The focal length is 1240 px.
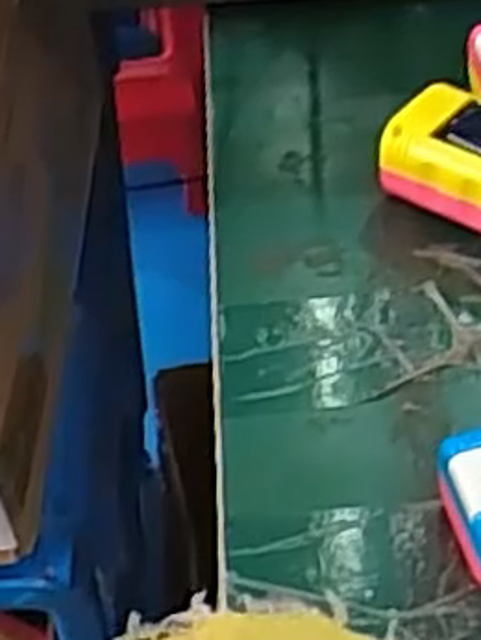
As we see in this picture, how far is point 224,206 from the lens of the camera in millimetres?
462

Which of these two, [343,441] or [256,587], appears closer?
[256,587]

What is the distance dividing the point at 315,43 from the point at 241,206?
0.332ft

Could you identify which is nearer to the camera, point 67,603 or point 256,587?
point 256,587

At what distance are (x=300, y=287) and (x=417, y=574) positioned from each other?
0.401 ft

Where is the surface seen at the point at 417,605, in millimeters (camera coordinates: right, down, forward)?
(50, 81, 344)

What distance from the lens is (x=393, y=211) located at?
1.496ft

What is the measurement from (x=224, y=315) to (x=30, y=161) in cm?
18.5

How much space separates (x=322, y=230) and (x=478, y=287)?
0.07 metres

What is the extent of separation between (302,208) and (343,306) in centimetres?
5.5

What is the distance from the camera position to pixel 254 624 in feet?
1.11

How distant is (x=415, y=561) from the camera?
1.161ft

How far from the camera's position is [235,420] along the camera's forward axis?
0.40 m

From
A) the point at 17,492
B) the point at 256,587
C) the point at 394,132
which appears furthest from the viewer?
the point at 17,492

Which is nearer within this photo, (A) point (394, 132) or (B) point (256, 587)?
(B) point (256, 587)

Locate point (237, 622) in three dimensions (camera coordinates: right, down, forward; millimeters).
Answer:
(-1, 85, 340)

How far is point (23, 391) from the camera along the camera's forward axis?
546 millimetres

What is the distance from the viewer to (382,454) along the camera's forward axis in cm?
38.1

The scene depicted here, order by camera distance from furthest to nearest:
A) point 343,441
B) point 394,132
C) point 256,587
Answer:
1. point 394,132
2. point 343,441
3. point 256,587

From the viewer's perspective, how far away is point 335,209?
1.514 feet

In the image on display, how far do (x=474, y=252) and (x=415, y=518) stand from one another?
117mm

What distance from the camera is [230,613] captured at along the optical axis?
0.34 metres

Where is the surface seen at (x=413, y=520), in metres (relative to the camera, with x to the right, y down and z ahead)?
(0.052, 0.060, 0.364)
